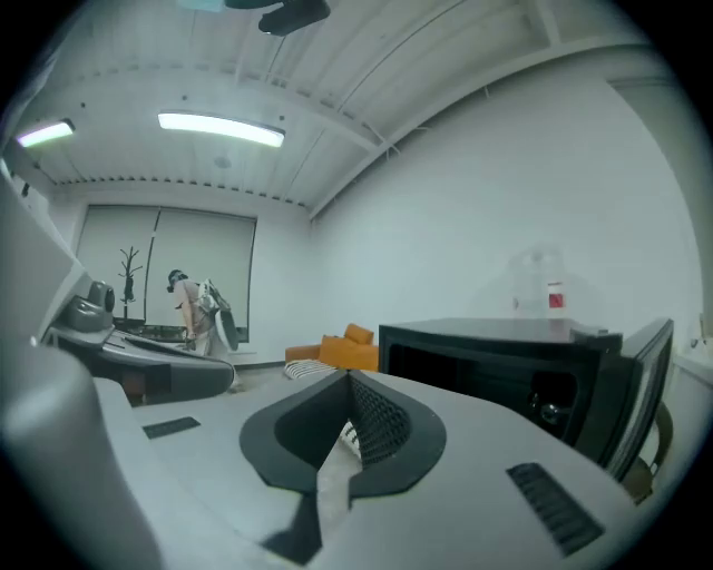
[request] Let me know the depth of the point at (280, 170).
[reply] About 2.10 meters
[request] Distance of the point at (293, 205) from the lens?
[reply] About 2.91 meters
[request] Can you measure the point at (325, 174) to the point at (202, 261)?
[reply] About 2.37 meters
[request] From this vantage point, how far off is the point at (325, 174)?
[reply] About 2.22 meters
